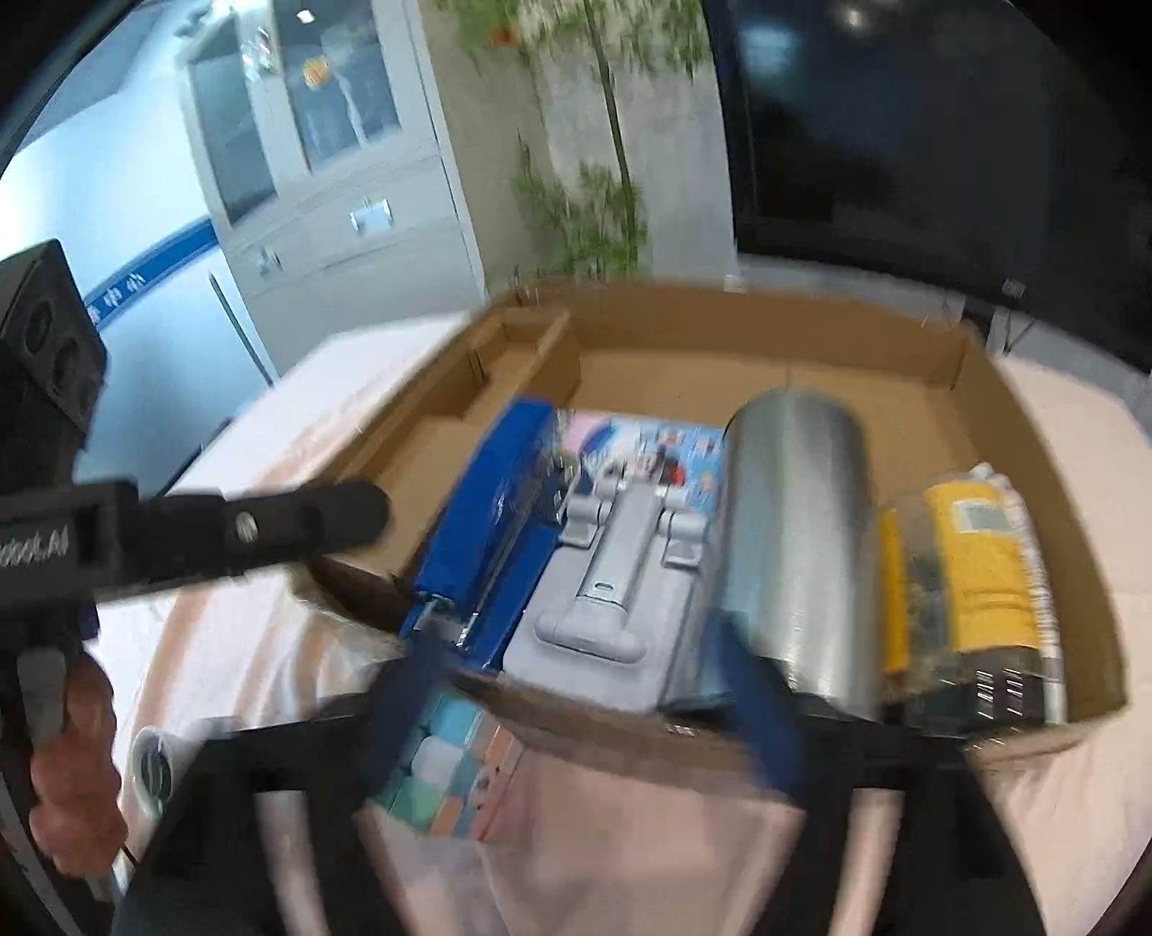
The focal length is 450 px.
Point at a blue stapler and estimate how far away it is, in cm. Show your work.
Location: (502, 521)
Edge pixels: (445, 506), (551, 554)
Span in the image = √((551 − 445)² + (554 − 506)²) = 116 px
Physical span ≈ 5.7 cm
Distance = focal length × physical span ÷ span in the image = 450 × 5.7 ÷ 116 = 22.1 cm
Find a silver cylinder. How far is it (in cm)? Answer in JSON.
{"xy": [793, 531], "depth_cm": 15.6}
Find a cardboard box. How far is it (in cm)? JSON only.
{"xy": [674, 352], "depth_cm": 42.6}
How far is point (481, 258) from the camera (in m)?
0.763
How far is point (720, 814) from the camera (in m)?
0.156
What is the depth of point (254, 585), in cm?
30.5
